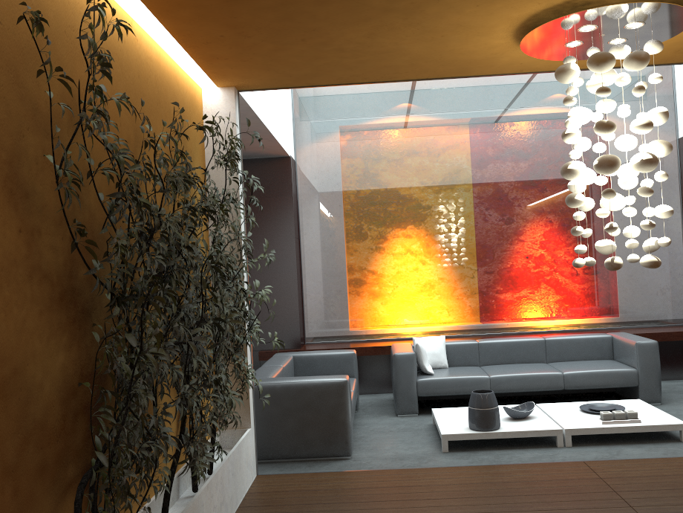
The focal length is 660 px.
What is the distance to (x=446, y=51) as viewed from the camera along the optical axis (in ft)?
14.6

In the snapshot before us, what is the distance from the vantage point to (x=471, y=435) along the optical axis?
5449mm

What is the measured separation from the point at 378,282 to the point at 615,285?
10.1 ft

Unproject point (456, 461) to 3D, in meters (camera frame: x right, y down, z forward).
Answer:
(0.91, 1.62, 5.20)

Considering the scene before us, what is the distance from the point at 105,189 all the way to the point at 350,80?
2.46m

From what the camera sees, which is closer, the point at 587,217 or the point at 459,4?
the point at 459,4

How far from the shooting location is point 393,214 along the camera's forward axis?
863cm

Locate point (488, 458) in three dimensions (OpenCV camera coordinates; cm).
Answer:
(117, 161, 523)

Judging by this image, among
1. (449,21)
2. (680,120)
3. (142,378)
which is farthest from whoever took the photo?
(680,120)

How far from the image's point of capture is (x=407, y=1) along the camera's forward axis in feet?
11.7

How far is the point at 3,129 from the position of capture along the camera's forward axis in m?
2.31

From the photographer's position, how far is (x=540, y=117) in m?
8.54

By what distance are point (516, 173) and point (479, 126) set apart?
0.78 meters

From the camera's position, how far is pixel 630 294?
27.7ft

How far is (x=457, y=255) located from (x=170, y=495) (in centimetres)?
581

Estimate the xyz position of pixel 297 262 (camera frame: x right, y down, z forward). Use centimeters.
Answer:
(-56, 8, 833)

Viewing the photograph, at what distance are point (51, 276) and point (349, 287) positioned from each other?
20.3ft

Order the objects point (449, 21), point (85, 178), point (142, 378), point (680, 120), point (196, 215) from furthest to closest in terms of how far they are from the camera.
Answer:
point (680, 120) > point (449, 21) > point (196, 215) > point (85, 178) > point (142, 378)

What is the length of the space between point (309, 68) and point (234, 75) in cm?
56

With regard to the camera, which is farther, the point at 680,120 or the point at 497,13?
the point at 680,120

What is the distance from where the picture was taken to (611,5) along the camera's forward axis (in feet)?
11.8

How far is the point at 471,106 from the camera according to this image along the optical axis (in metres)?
8.59

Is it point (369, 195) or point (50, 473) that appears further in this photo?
point (369, 195)
